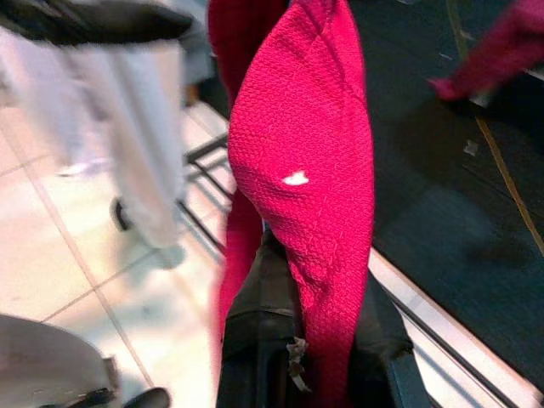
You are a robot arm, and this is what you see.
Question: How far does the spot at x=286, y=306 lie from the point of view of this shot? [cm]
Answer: 6

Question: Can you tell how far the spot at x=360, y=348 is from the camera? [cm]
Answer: 6

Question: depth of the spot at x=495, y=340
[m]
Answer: 0.76

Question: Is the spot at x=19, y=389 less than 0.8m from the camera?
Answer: Yes

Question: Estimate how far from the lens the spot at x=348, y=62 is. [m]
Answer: 0.08

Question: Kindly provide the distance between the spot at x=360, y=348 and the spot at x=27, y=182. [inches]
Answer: 49

